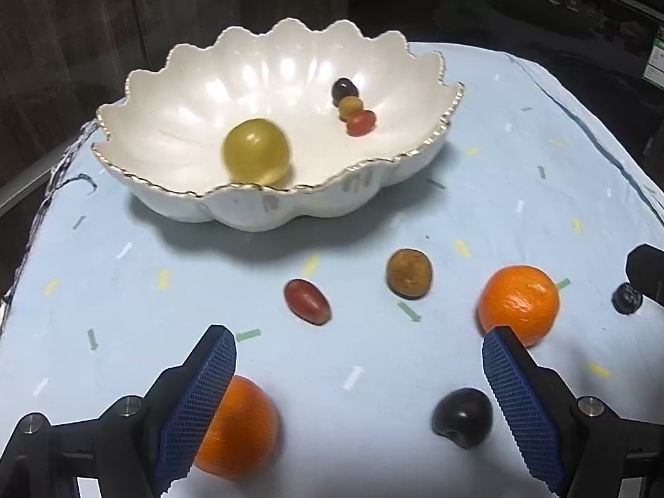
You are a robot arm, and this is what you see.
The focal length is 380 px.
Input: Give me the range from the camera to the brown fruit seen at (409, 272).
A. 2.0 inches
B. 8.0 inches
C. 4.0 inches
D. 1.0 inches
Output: B. 8.0 inches
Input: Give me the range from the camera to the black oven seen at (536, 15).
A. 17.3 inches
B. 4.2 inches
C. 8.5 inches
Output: A. 17.3 inches
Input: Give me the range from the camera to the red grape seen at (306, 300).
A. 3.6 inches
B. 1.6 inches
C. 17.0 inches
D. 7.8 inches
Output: D. 7.8 inches
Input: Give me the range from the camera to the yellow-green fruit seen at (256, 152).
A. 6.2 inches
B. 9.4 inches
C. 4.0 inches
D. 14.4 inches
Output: B. 9.4 inches
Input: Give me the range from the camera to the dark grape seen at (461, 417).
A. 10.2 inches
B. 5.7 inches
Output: B. 5.7 inches
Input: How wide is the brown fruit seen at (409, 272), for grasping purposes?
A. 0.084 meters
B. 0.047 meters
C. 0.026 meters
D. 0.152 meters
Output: C. 0.026 meters
